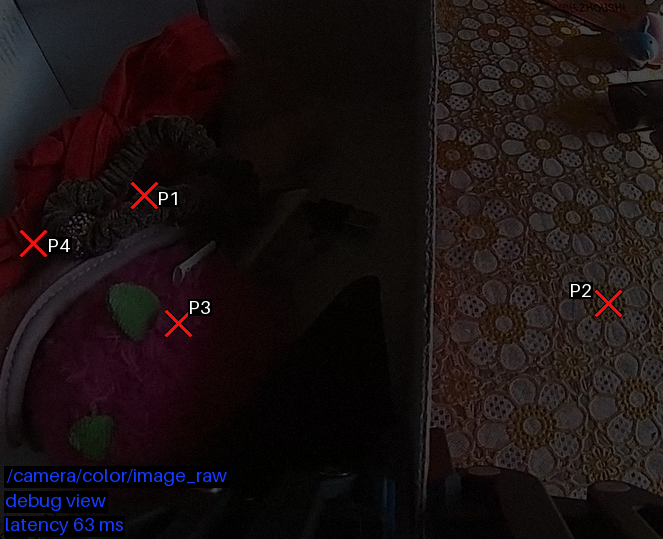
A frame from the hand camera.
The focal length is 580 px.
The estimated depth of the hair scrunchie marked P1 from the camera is 18 cm.
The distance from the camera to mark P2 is 23 cm.
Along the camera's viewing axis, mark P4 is 19 cm out.
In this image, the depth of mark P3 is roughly 16 cm.
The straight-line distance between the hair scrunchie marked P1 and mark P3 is 5 cm.
